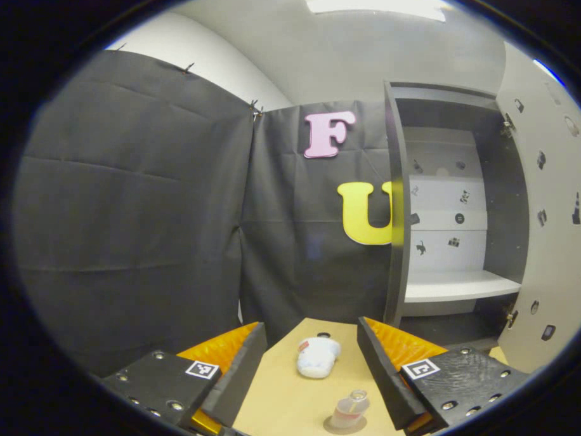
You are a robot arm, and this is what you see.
What's the distance to the cabinet seen at (452, 206) from the camera position? (in m) Return JSON.
=> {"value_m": 0.599}
What's the distance between the surface at (434, 332) and the cabinet seen at (452, 206)? (in m) Return JSON.
=> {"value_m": 0.536}
What's the distance to the white crumpled cloth seen at (316, 357) from the camera position? (in m) Return JSON.
=> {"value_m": 0.496}
The surface at (362, 131) from the surface at (271, 248), distance? (in m) Return JSON.
=> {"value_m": 0.956}
Is it the case that the surface at (474, 184) is closer to the camera than the surface at (271, 248)? Return JSON.
=> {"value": true}
Judging by depth only, is the surface at (362, 131) nearer to the viewer than the surface at (411, 187)? Return JSON.
=> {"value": false}
please estimate depth for the surface at (434, 332)
(in m) Return JSON.
=> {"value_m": 0.441}
please estimate depth for the surface at (325, 212)
(in m) Return JSON.
=> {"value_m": 1.067}
